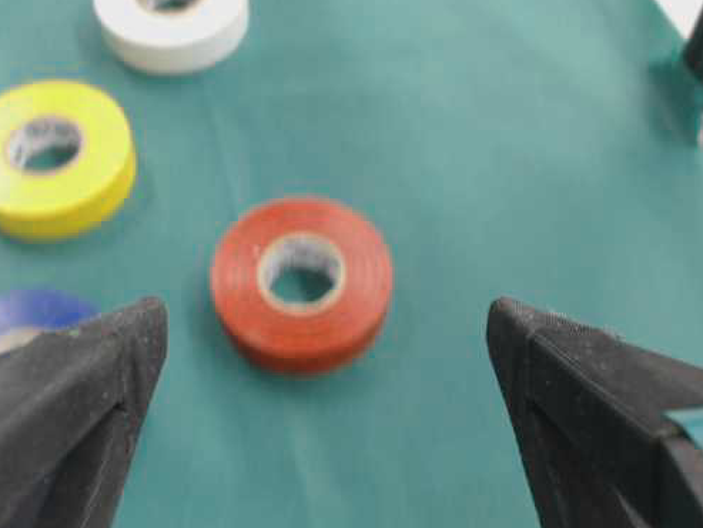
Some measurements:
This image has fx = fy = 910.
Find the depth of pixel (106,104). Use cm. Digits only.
41.2

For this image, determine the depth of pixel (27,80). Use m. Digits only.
0.443

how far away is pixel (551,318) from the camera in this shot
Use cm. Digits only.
14.3

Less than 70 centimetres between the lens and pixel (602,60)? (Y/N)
Y

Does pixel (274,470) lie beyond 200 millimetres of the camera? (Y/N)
Y

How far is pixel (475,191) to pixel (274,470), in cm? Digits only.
16.0

